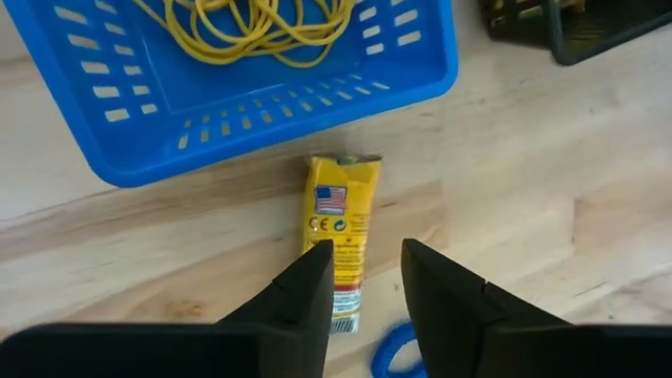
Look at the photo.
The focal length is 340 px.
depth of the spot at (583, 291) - 24.7 centimeters
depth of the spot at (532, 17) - 13.1 centimeters
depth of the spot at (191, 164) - 9.6 centimeters
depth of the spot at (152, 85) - 13.1 centimeters
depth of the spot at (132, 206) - 14.8 centimeters
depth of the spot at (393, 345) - 20.0 centimeters
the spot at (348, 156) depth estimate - 16.9 centimeters
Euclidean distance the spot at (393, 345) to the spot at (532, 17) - 17.9 centimeters
